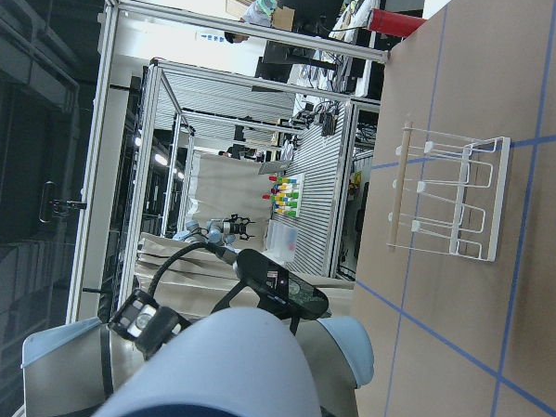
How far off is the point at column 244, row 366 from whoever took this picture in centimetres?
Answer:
12.3 cm
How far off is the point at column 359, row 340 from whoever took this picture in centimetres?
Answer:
44.1 cm
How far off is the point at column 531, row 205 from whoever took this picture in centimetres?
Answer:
69.5 cm
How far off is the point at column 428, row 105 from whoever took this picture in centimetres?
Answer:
112.1 cm
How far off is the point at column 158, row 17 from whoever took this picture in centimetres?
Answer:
141.2 cm
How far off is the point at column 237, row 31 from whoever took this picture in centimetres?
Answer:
140.5 cm
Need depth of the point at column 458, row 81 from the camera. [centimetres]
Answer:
98.4 cm
